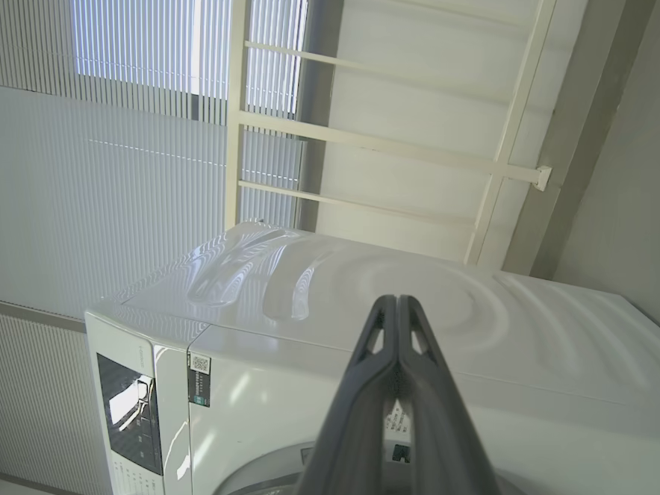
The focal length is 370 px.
Who's farther from the camera here, the white front-loading washing machine @ (543, 365) or pixel (493, 304)?
pixel (493, 304)
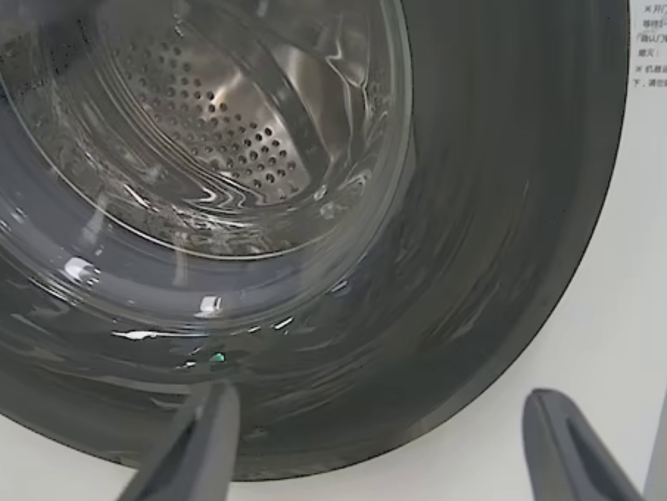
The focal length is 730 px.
Who's farther from the camera here, the door @ (533, 128) or pixel (330, 171)?
pixel (330, 171)
